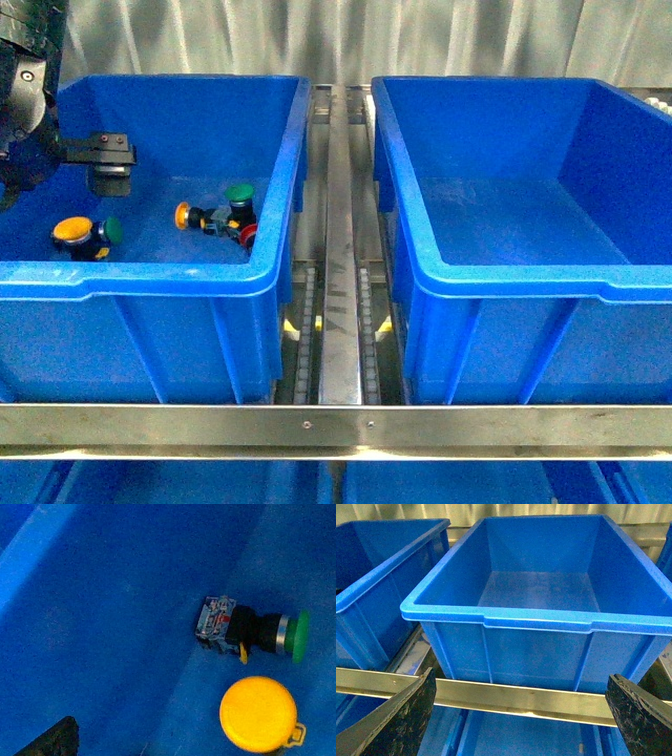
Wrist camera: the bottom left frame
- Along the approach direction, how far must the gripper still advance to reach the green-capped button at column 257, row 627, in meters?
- 0.145 m.
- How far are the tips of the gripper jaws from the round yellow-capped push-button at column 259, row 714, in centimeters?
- 10.1 cm.
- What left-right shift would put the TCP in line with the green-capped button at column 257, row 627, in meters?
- Right by 0.041 m.
